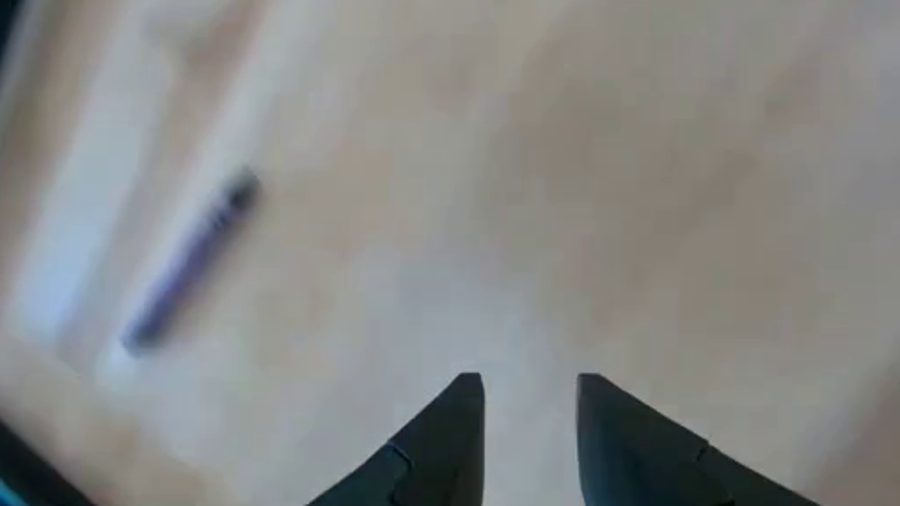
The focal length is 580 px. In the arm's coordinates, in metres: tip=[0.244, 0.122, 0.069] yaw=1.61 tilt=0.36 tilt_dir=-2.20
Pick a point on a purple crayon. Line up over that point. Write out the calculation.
Purple crayon: at (208, 238)
Going straight down, the gripper lands at: (586, 330)
Error right in the picture ≈ -0.143 m
Error up in the picture ≈ 0.031 m
Picture right, in the arm's axes = (cos(yaw), sin(yaw)) = (cos(1.61), sin(1.61)) = (-0.039, 0.999)
Picture up, in the arm's axes = (-sin(yaw), cos(yaw)) = (-0.999, -0.039)
Move = error right · picture right + error up · picture up = -0.143 · (-0.039, 0.999) + 0.031 · (-0.999, -0.039) = (-0.025, -0.144) m
Goal = tip + move = (0.244, 0.122) + (-0.025, -0.144) = (0.219, -0.022) m
Length of the move = √((-0.025)² + (-0.144)²) = 0.146 m
Lined up before the move (within 0.02 m)? 0.146 ≥ 0.02, so no
